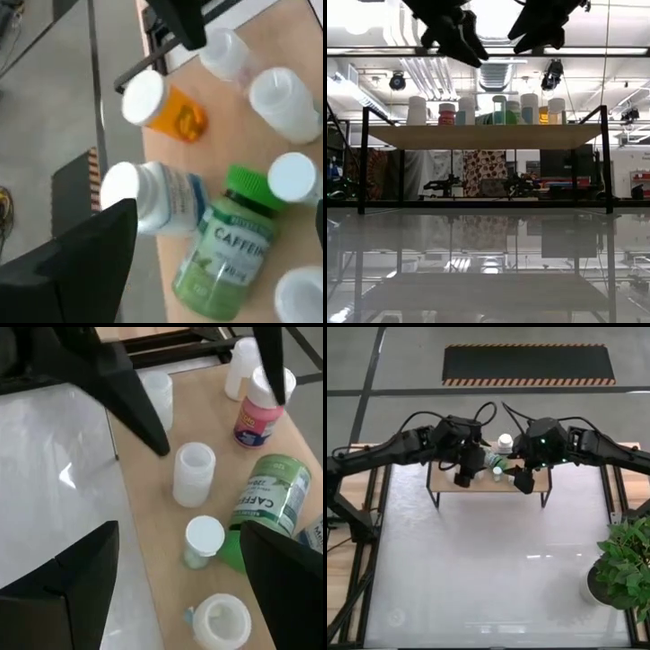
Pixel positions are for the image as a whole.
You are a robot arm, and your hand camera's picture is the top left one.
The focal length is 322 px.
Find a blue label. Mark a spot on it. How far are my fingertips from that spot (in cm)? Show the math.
Where the fingertips would meet: pixel (228, 212), depth ≈ 11.0 cm
Blue label: pixel (184, 197), depth ≈ 23.7 cm
Forward = object depth − fingertip depth = 23.7 − 11.0 = 12.7 cm
Right of the fingertips ≈ -2.1 cm
Down from the fingertips ≈ 1.1 cm
Straight-line distance = √(forward² + right² + down²) = √(12.7² + (-2.1)² + 1.1²) = 12.9 cm
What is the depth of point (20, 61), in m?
3.028
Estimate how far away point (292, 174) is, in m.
0.170
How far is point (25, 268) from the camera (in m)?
0.061
